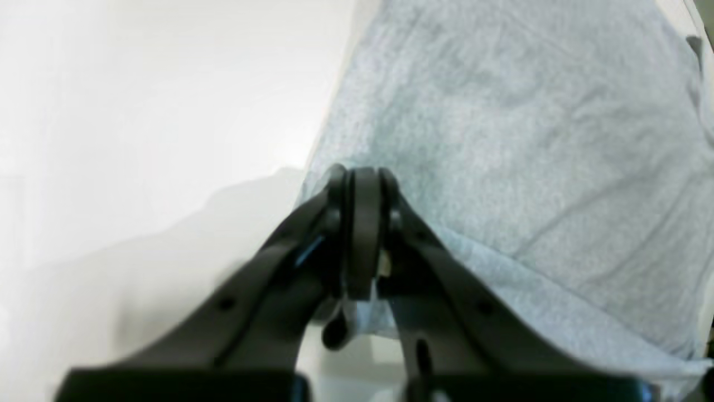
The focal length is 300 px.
The spot at pixel 392,104 and the T-shirt seen at 519,140: which is further from the camera?
T-shirt seen at 519,140
How far off is the spot at pixel 293,188 from whoever took this picture, in mm?
135
Would you say the spot at pixel 215,276 lies more than 57 millimeters from where the camera is?
Yes
Which of these is closer to the viewer: the spot at pixel 295,29 or the spot at pixel 646,138?
spot at pixel 295,29
Under 40 millimeters from the camera, the spot at pixel 17,120?
No
How far does the spot at pixel 49,328 lie from the point of view of this shot, in mm?
100
